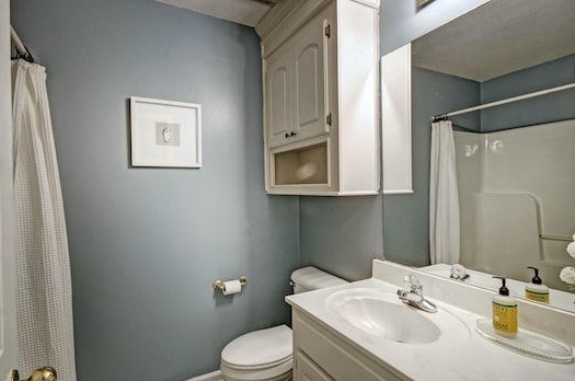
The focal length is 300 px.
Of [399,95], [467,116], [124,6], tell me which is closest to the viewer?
[467,116]

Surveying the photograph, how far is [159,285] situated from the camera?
174cm

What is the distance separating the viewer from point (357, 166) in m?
1.39

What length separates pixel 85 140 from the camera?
61.4 inches

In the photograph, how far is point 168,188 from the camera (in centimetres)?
176

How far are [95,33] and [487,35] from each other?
185 centimetres

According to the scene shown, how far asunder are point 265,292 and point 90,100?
1.57 meters

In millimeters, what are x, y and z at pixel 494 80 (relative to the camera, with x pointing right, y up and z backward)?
(735, 391, -1031)

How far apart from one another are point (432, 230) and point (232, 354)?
1178 millimetres

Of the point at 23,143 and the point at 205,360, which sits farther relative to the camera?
the point at 205,360

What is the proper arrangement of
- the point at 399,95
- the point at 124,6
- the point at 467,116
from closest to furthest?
the point at 467,116 → the point at 399,95 → the point at 124,6

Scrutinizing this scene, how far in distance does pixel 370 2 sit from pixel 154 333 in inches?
82.9

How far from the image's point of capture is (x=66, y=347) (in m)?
1.33

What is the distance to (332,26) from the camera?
1333 millimetres

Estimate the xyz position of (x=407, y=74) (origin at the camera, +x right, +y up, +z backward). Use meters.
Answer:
(0.55, 0.52, -1.32)

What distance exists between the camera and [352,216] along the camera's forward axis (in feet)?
5.52

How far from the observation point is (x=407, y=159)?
4.43 feet

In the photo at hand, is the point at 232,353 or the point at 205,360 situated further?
the point at 205,360

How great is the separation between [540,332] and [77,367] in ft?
6.69

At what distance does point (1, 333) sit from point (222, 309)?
1.45 meters

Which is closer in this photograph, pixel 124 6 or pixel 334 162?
pixel 334 162

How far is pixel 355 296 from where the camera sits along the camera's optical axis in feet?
4.25

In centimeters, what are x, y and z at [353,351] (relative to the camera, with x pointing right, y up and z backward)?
(21, -51, -94)
